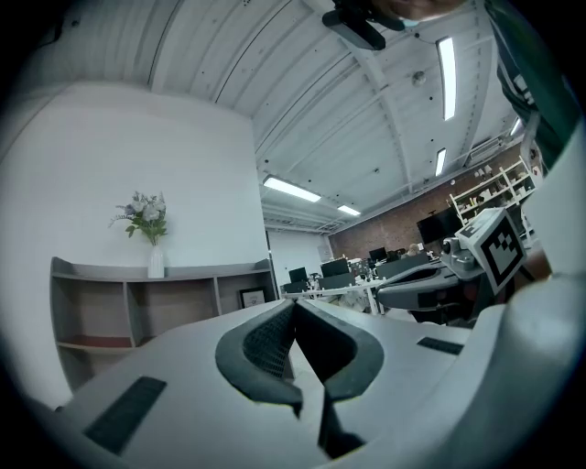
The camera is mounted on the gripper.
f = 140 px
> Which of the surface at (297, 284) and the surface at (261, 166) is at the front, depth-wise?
surface at (261, 166)
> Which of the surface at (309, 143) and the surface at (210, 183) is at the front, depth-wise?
surface at (210, 183)
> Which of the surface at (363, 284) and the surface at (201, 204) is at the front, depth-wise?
surface at (201, 204)
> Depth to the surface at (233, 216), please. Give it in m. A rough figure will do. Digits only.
0.8
